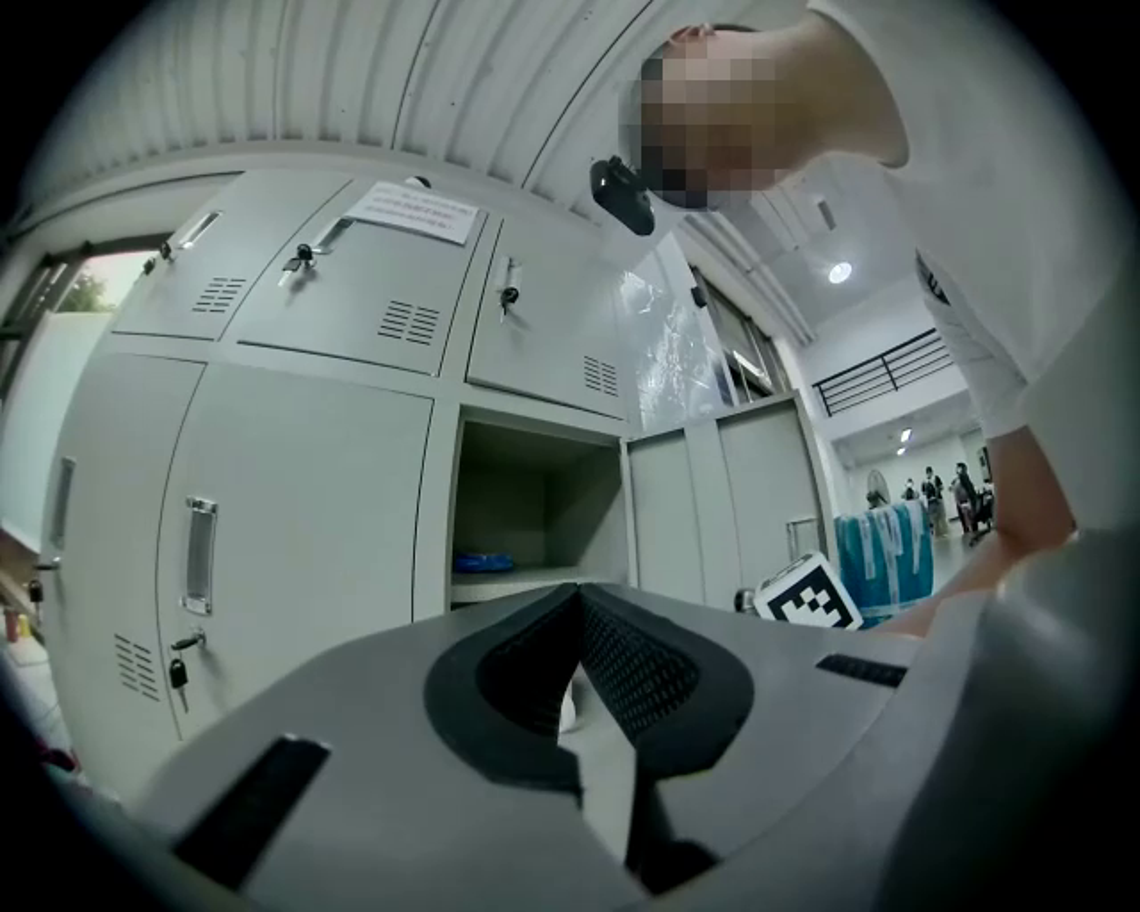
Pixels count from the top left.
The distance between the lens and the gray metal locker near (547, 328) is 395 millimeters.
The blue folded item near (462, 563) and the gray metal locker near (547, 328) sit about 405 millimeters from each other.
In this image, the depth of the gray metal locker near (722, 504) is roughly 301 millimeters.
